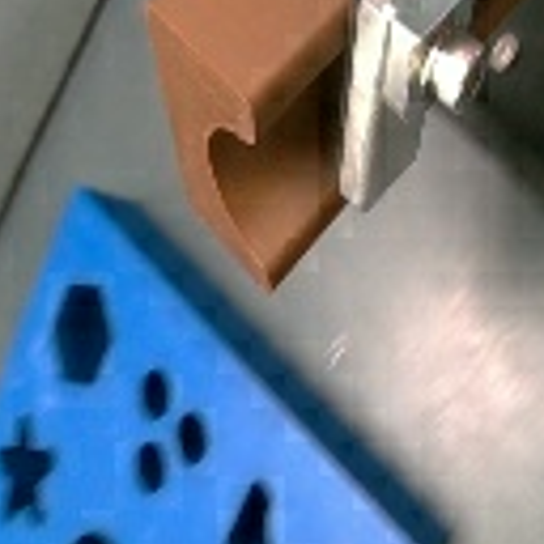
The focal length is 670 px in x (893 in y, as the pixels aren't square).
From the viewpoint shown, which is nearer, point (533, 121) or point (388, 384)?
point (533, 121)

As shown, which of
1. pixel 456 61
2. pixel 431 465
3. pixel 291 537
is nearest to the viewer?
pixel 456 61

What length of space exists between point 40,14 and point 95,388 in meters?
0.190

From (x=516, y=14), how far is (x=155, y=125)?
210mm

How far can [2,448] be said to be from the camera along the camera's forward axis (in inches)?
14.76

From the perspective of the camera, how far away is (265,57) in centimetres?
12.2

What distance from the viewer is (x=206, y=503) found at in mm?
309

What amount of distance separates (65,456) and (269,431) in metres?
0.122

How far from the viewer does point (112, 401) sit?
33.9 centimetres

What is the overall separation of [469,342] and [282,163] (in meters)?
0.181

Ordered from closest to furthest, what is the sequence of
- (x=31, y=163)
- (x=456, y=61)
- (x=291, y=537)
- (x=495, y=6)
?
(x=456, y=61)
(x=495, y=6)
(x=291, y=537)
(x=31, y=163)

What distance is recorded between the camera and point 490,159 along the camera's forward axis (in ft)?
1.006

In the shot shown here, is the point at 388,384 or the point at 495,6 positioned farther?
the point at 388,384

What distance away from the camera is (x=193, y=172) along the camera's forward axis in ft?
0.497

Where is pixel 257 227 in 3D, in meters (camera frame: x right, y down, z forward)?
(-0.003, -0.008, 0.150)

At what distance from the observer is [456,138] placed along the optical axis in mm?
315

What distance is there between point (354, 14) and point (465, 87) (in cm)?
2.7

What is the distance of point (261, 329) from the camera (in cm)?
35.8

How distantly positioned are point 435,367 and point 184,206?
0.159 m

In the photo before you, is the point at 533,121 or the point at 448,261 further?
the point at 448,261

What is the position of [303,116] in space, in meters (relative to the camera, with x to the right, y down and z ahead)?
(0.008, -0.028, 0.158)

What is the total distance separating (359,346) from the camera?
0.332m

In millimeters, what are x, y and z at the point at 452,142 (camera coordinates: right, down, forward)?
(86, -46, 315)
